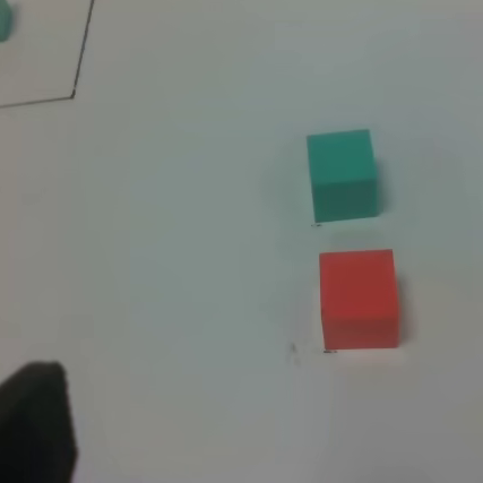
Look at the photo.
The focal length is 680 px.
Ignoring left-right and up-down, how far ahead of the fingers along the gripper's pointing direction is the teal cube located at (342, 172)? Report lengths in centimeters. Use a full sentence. The remaining forward travel before the fingers are even with the teal cube located at (342, 172) is 27.5 cm.
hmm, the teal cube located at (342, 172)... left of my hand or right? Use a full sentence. Measured against the claw, the teal cube located at (342, 172) lies right.
